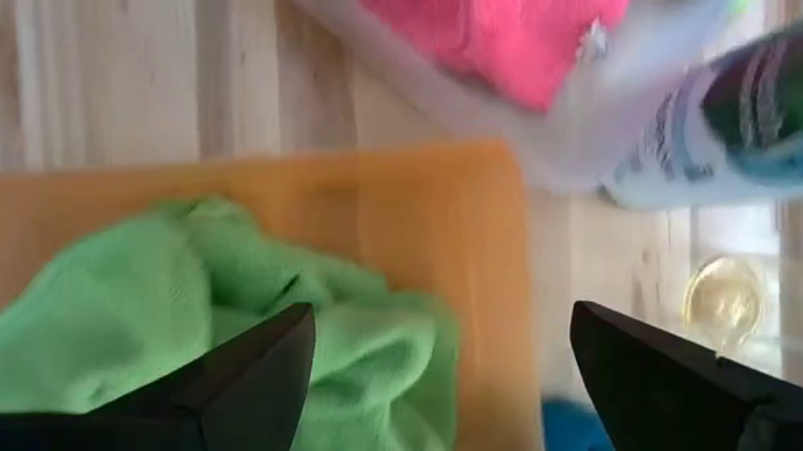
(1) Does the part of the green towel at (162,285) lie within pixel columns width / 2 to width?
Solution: no
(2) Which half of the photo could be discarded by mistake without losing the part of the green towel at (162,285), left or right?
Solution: right
